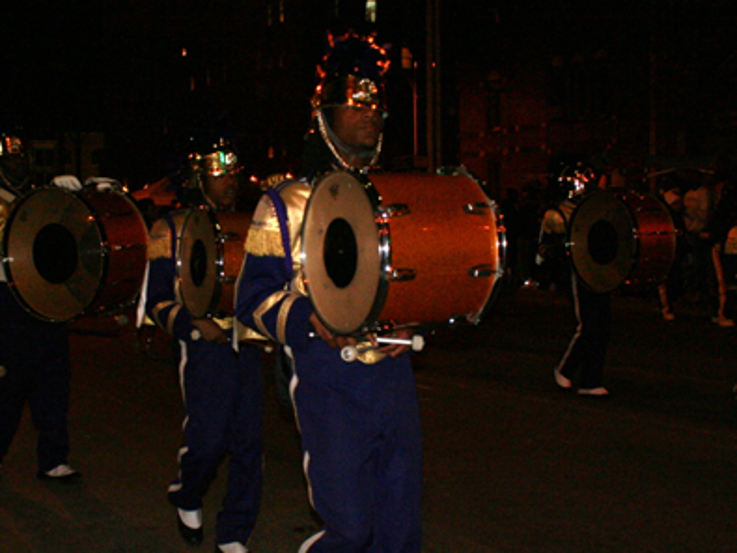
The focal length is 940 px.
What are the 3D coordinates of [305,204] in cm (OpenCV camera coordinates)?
(-26, -29, 382)

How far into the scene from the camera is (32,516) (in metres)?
5.81

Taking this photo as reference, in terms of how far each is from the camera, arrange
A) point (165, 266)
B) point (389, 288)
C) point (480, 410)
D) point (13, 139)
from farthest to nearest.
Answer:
point (480, 410), point (13, 139), point (165, 266), point (389, 288)

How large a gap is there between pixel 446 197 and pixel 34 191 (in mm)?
3541

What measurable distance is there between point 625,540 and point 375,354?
8.35 feet

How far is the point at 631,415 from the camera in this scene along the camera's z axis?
8481mm

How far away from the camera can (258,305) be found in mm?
3809

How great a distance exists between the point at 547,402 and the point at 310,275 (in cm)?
594

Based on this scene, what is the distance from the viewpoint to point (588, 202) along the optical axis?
9.20 m

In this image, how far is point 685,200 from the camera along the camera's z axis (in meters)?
17.4

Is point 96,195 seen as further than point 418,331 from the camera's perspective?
Yes

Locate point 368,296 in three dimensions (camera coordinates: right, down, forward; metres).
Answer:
(0.00, 0.07, 3.36)

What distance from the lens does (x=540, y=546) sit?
5191 millimetres

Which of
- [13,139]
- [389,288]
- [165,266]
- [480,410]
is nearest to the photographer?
[389,288]

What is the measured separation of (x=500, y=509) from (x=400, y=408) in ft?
8.50

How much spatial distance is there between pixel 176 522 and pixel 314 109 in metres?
2.93

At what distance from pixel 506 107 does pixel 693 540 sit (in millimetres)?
33659

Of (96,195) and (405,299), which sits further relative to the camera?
(96,195)

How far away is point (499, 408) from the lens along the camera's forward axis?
890 cm

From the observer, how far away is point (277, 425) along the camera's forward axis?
8.30 meters

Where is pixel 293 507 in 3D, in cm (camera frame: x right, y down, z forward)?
(-48, 149, 603)

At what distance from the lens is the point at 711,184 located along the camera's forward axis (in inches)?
769
